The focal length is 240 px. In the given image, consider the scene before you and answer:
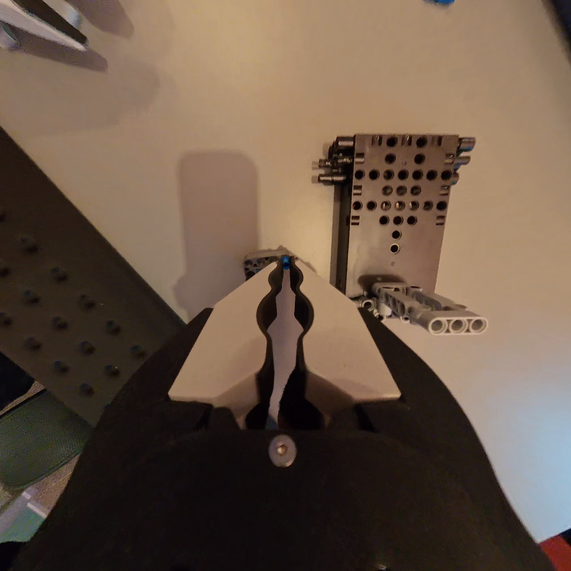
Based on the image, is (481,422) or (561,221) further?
(481,422)

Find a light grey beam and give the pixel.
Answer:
[432, 309]

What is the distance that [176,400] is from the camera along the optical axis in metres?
0.06

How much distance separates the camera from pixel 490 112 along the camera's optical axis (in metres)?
0.15

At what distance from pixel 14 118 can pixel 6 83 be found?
1.7 centimetres

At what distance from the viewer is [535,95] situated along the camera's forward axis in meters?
0.14

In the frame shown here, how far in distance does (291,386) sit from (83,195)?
194 mm

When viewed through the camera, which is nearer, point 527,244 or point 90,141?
point 90,141

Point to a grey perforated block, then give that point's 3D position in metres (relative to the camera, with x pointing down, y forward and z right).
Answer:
(392, 210), at (-0.043, 0.136, 0.061)

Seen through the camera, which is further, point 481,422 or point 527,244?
point 481,422

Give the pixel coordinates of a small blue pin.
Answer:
[285, 262]

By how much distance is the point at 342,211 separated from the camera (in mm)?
152

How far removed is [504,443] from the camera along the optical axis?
21.3cm

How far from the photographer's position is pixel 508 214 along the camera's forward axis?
0.533 ft

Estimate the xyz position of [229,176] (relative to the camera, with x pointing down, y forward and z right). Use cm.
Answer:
(-6.9, 15.1, -3.5)

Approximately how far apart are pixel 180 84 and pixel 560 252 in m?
0.27

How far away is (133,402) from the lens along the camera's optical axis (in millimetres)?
62

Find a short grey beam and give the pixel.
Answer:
(255,266)

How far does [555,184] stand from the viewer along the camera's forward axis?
15.8cm

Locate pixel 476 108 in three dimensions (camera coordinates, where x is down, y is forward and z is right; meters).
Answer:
(-0.107, 0.146, 0.116)

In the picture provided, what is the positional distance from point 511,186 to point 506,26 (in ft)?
0.29
